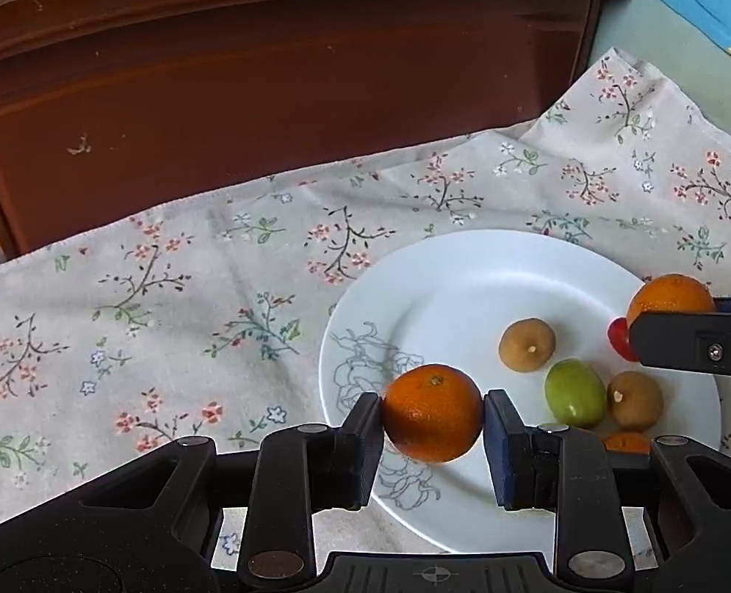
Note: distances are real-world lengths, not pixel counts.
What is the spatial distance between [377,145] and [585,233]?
0.16m

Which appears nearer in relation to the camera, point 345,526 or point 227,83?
point 345,526

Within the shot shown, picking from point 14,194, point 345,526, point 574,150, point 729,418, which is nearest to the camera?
point 345,526

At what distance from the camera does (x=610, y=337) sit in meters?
0.28

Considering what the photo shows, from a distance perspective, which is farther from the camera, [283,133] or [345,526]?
[283,133]

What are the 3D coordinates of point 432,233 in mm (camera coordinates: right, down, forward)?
(41, -39, 332)

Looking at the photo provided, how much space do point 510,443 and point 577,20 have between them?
1.228 feet

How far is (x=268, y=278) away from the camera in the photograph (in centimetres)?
31.0

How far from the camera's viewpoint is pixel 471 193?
0.38 metres

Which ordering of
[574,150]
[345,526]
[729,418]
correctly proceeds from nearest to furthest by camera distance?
1. [345,526]
2. [729,418]
3. [574,150]

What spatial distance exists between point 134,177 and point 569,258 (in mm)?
272

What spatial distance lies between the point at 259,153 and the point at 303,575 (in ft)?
1.03

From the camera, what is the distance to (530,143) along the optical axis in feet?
1.37

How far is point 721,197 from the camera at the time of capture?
1.051 ft

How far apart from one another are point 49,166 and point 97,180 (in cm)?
3.3

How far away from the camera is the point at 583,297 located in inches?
11.89

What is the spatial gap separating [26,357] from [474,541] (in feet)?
0.81

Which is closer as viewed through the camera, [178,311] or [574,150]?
[178,311]

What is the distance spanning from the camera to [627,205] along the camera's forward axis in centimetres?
37.7

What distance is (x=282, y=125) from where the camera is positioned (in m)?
0.33

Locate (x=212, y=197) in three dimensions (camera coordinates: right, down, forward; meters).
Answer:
(-0.099, -0.063, 0.340)

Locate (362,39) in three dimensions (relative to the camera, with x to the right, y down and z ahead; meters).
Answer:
(-0.005, -0.157, 0.311)

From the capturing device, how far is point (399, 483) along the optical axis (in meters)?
0.22
